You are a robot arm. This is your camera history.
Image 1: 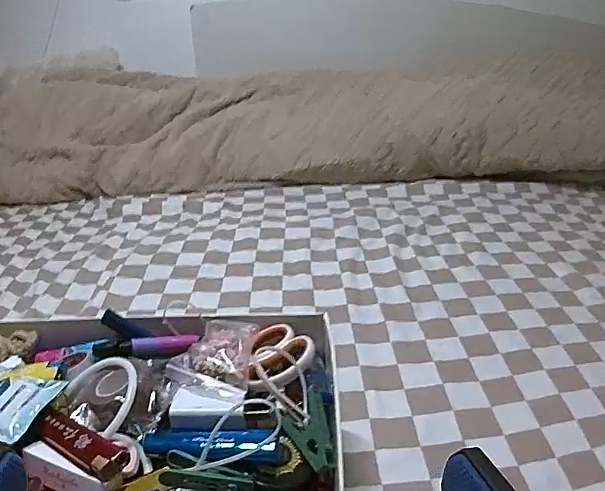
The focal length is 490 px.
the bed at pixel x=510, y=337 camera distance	514 millimetres.
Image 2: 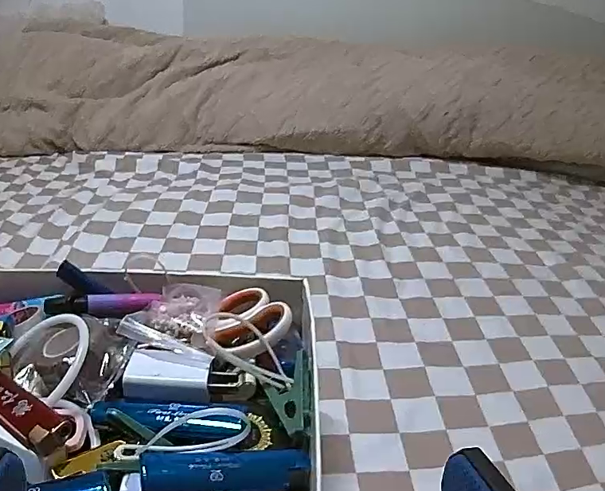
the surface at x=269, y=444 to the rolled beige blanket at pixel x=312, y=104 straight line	809 millimetres.
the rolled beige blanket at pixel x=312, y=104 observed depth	944 millimetres.
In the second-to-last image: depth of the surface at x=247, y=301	603 millimetres.
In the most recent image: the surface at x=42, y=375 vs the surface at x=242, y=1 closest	The surface at x=42, y=375.
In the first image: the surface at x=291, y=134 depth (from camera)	1006 millimetres.
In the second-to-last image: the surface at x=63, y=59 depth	1125 millimetres.
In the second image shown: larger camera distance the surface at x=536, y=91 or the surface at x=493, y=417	The surface at x=536, y=91.
